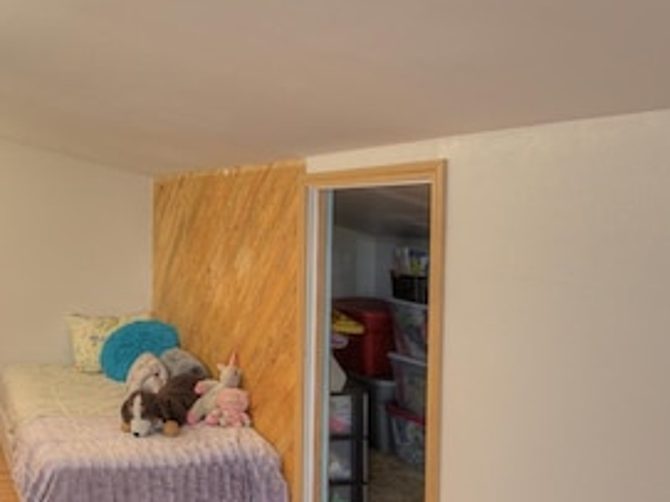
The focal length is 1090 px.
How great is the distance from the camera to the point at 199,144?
5439mm

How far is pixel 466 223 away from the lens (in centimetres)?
352

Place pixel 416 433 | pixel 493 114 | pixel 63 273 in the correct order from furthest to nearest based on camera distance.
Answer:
pixel 63 273
pixel 416 433
pixel 493 114

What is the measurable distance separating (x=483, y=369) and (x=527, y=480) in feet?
1.37

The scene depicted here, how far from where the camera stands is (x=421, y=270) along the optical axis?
6.74 metres

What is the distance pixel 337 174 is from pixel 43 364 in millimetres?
4122

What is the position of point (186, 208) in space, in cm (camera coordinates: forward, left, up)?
(725, 96, 27)

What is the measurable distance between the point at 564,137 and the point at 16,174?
19.3 ft

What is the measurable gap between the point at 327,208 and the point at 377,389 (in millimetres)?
2514

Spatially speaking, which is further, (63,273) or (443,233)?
(63,273)

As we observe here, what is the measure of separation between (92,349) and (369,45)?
5.47m

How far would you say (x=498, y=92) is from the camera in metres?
2.75

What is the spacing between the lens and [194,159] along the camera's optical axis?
6.27 m

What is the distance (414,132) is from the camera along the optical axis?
12.0ft

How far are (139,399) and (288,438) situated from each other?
2.62 feet

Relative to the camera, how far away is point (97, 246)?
8.23m

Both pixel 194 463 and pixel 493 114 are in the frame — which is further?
pixel 194 463

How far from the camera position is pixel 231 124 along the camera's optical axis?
14.5 ft

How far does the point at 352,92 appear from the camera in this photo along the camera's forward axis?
3.19 metres

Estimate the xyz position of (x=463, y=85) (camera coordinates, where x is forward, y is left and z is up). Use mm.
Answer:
(2760, -328, 421)

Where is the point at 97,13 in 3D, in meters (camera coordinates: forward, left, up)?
(2.98, 0.63, 0.63)

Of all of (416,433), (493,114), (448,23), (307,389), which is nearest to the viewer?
(448,23)

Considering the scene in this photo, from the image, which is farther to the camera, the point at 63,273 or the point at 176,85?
the point at 63,273
